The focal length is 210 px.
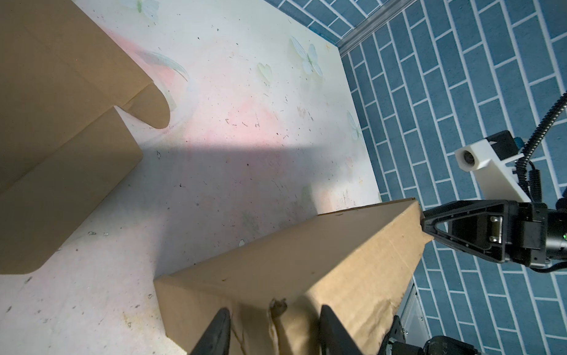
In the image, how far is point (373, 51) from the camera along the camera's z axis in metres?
0.706

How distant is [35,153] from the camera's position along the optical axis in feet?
0.489

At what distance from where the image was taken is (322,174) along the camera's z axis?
0.444m

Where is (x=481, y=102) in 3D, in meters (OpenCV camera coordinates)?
(0.492, -0.170, 0.563)

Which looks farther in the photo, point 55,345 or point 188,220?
point 188,220

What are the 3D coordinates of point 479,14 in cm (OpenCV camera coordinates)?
(46.5, -35.9, 55.8)

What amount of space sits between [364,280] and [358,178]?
477 millimetres

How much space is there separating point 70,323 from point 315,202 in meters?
0.348

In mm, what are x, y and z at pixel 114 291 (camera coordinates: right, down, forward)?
(-142, 89, 159)

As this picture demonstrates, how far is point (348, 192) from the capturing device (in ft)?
1.673

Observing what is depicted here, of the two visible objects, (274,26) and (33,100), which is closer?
(33,100)

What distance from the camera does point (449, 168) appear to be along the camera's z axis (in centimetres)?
61.2

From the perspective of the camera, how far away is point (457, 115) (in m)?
0.593

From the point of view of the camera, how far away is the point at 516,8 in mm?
521

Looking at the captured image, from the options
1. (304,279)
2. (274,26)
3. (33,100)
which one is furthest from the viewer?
(274,26)

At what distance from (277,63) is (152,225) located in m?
0.363

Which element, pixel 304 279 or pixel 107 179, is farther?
pixel 107 179

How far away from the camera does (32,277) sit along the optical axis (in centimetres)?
13.0

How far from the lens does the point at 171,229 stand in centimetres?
20.3

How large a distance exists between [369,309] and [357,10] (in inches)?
29.16

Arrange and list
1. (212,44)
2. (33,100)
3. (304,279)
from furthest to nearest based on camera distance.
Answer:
(212,44)
(33,100)
(304,279)

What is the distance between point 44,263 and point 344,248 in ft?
0.691

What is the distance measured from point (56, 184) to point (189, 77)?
0.179 m
